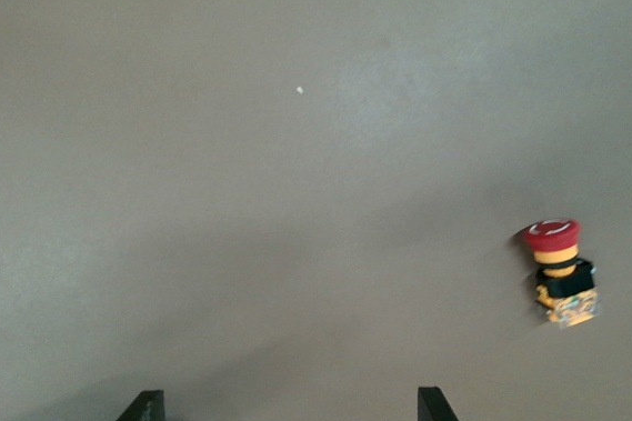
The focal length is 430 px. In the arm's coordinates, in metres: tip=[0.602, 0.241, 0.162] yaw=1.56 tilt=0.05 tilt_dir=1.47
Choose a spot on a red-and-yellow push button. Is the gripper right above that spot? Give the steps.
Red-and-yellow push button: pixel (561, 272)
Going straight down, the gripper lands at: (292, 291)
Offset right in the picture ≈ 0.202 m
Offset up in the picture ≈ 0.013 m
Picture right, in the arm's axes = (cos(yaw), sin(yaw)) = (cos(1.56), sin(1.56)) = (0.011, 1.000)
Picture up, in the arm's axes = (-sin(yaw), cos(yaw)) = (-1.000, 0.011)
Move = offset right · picture right + offset up · picture up = 0.202 · (0.011, 1.000) + 0.013 · (-1.000, 0.011) = (-0.011, 0.202) m
New position = tip + move = (0.602, 0.241) + (-0.011, 0.202) = (0.591, 0.443) m
Distance to move = √((-0.011)² + 0.202²) = 0.202 m
Lined up (within 0.02 m)? 0.202 ≥ 0.02, so no
